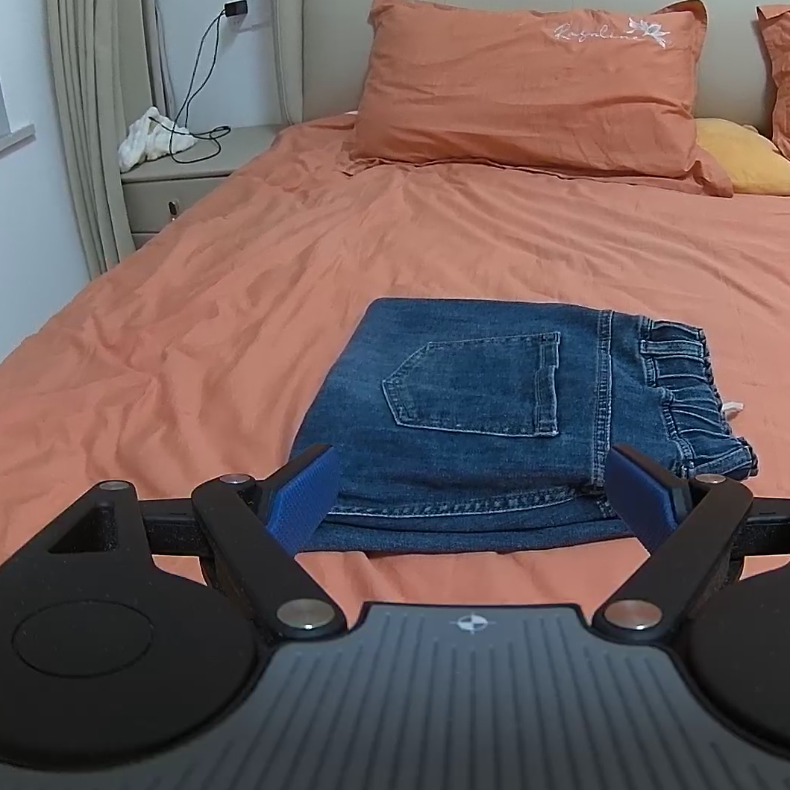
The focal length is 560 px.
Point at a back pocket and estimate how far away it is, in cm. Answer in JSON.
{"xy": [495, 385], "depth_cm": 42.7}
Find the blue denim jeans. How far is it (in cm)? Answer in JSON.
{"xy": [470, 421], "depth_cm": 38.5}
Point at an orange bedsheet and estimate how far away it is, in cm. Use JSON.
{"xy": [184, 368], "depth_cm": 49.5}
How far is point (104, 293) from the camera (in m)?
0.622
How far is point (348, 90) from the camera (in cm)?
118.5
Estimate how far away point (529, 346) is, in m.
0.463
